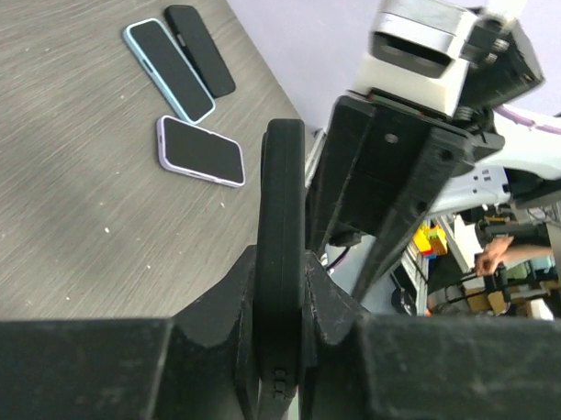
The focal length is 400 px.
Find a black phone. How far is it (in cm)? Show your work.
Position in the image: (182, 16)
Edge pixels: (175, 5), (226, 94)
Apparent span = sqrt((226 - 175)**2 + (94 - 5)**2) = 103 px
Physical span ~ 15.1 cm
Depth = focal length * physical span / apparent span = 400 * 15.1 / 103 = 58.6 cm
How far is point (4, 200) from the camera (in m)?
0.35
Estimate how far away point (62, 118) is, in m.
0.42
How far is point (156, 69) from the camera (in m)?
0.53
